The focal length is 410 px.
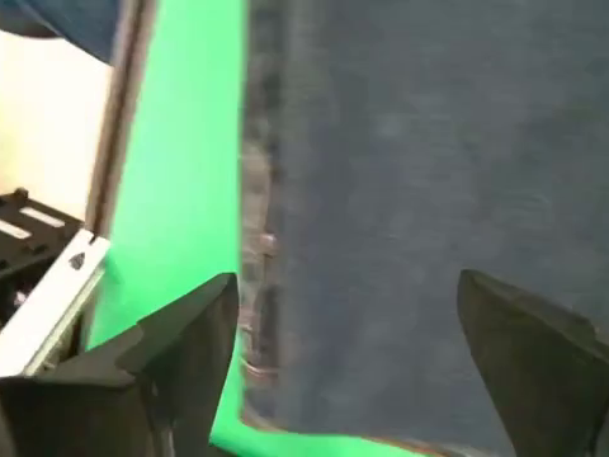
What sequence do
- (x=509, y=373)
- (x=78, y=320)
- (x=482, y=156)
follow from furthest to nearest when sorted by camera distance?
(x=78, y=320) > (x=482, y=156) > (x=509, y=373)

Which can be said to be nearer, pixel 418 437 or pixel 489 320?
pixel 489 320

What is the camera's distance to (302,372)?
20.2 cm

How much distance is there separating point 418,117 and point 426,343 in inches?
4.02

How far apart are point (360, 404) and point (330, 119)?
0.453 feet

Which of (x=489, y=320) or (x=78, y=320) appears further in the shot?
(x=78, y=320)

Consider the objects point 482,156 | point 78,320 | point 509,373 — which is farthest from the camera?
point 78,320

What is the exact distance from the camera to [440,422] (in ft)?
0.665

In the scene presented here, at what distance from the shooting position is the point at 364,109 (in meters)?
0.173

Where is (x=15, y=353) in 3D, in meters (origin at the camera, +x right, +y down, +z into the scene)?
(-0.155, 0.067, 0.220)

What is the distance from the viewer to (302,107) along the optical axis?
6.89 inches

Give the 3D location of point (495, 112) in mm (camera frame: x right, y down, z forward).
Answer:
(78, -47, 165)

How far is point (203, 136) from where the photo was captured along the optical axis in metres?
0.223

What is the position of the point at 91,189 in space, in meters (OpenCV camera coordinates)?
(-0.129, -0.024, 0.250)

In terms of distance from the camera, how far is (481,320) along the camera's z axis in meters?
0.094

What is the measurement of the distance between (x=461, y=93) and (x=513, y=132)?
0.087 ft

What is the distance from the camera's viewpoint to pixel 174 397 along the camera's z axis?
67 millimetres

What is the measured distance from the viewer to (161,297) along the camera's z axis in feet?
0.839

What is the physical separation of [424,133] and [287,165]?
6.0cm

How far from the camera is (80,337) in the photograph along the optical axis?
275mm

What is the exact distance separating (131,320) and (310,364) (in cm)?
13.1

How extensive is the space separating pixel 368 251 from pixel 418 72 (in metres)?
0.079

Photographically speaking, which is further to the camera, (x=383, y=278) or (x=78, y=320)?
(x=78, y=320)
